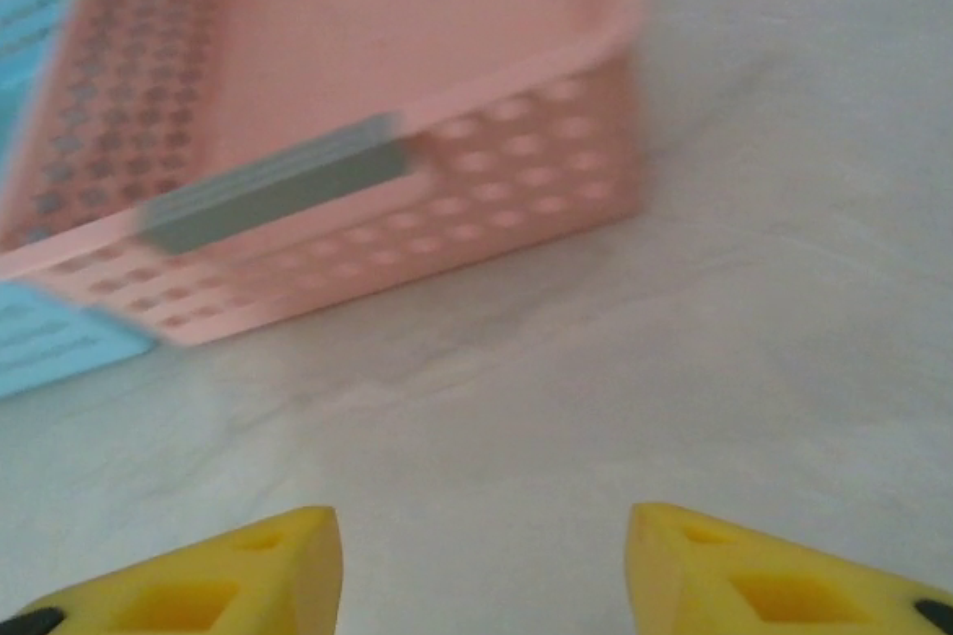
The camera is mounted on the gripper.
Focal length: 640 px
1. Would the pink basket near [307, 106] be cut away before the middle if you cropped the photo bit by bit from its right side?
no
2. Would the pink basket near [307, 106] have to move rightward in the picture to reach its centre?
yes
